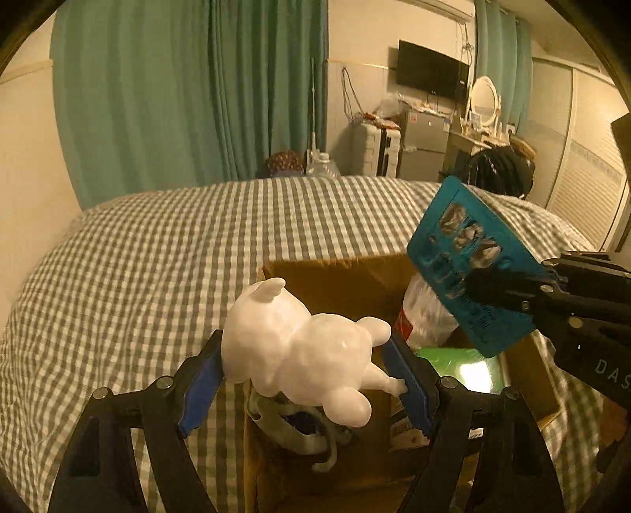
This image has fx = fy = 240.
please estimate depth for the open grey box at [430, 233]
I can't see the open grey box here.
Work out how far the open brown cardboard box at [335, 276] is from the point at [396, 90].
Going straight from the open brown cardboard box at [335, 276] to the point at [396, 90] covers 186.3 cm.
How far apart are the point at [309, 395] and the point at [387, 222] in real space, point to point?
distance from the point at [309, 395] to the point at [387, 222] is roughly 30.6 cm
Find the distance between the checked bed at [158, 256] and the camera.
Measured from the camera, the checked bed at [158, 256] is 30.2 cm away.
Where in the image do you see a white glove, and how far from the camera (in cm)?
I can't answer that: there isn't a white glove in the photo.
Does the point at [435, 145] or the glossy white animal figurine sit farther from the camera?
Of the point at [435, 145] and the glossy white animal figurine, the one with the larger depth is the point at [435, 145].
